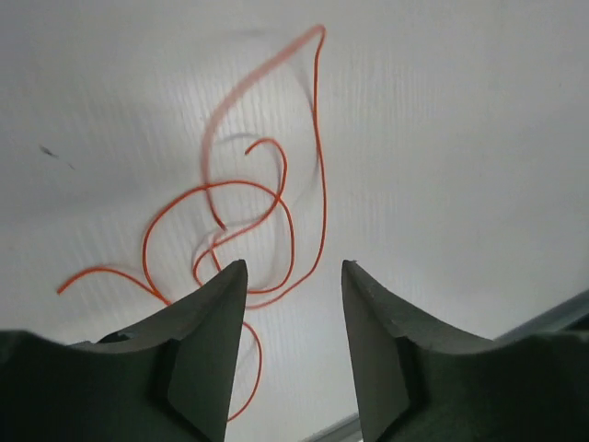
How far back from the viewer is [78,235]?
18.4 cm

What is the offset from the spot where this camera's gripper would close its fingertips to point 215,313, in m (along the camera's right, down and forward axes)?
(-0.019, 0.005, -0.058)

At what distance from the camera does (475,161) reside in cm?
28.7

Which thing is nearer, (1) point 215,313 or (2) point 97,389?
(2) point 97,389

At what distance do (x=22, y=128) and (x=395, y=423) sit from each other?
0.616 feet

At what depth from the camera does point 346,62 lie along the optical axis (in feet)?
0.70

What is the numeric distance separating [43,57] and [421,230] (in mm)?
258

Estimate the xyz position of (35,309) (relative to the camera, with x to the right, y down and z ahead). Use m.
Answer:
(-0.136, 0.043, 0.187)

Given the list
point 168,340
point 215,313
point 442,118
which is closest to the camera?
point 168,340

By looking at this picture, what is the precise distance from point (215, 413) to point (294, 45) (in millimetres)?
184

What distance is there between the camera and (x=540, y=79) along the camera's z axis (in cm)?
28.9

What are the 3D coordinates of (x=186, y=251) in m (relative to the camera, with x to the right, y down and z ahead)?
(-0.064, 0.015, 0.211)

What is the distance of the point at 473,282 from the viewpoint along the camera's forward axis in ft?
1.11

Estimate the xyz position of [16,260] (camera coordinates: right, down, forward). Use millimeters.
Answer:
(-138, 16, 176)

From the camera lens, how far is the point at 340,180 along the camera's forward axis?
0.786ft

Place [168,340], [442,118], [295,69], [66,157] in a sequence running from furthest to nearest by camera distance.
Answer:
1. [442,118]
2. [295,69]
3. [66,157]
4. [168,340]

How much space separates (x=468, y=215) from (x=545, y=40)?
0.475 feet

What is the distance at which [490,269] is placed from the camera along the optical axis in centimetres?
34.2

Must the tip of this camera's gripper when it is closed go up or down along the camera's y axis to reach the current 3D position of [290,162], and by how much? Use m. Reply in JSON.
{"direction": "up", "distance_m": 0.056}

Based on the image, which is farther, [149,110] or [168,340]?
[149,110]

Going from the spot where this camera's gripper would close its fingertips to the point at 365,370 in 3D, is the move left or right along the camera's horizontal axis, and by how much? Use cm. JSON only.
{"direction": "right", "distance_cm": 1.9}

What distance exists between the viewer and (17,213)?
170 millimetres

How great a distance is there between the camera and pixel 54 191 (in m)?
0.17

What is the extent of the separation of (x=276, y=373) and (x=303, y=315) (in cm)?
5.0

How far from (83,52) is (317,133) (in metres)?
0.13

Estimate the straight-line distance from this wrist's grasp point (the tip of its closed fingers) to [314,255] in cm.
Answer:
10.1

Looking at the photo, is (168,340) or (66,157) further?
(66,157)
